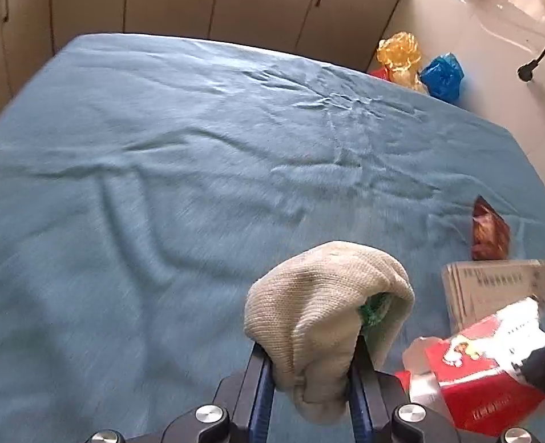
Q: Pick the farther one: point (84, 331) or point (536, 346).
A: point (84, 331)
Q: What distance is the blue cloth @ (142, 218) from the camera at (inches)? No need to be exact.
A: 9
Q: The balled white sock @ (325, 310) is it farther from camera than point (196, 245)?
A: no
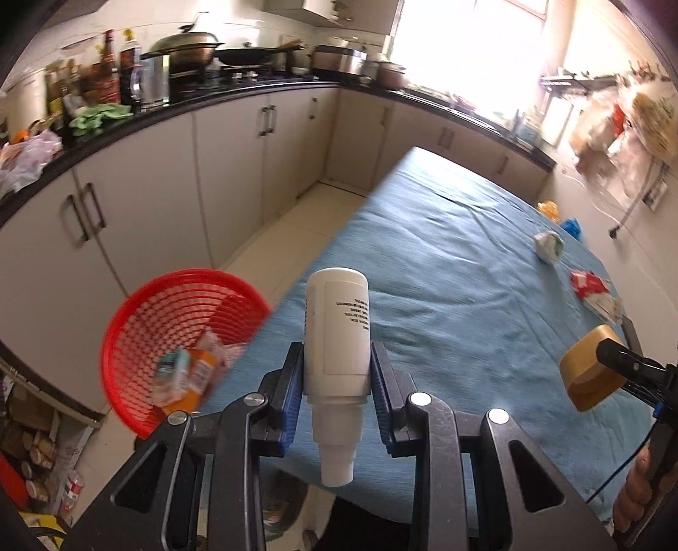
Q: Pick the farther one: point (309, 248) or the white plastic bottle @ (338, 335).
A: point (309, 248)
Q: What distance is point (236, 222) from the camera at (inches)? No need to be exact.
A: 41
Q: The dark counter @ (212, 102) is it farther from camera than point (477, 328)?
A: yes
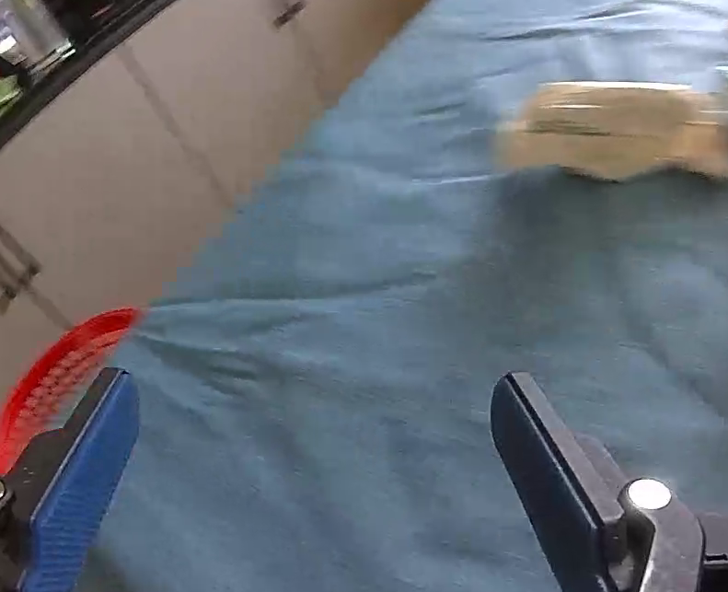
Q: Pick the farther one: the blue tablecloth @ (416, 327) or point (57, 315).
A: point (57, 315)
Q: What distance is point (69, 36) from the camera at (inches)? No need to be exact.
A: 33
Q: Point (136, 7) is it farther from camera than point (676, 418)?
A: yes
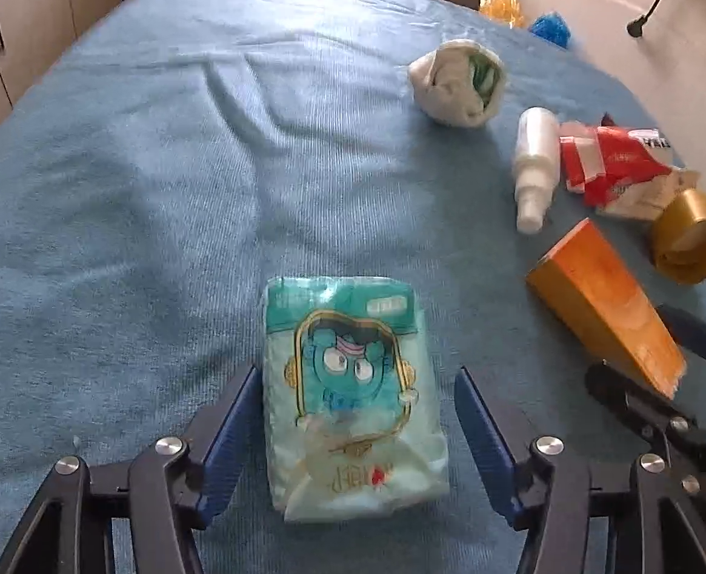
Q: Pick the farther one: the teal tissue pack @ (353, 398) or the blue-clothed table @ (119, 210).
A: blue-clothed table
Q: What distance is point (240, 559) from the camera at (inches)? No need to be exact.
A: 4
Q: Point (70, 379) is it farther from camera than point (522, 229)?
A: no
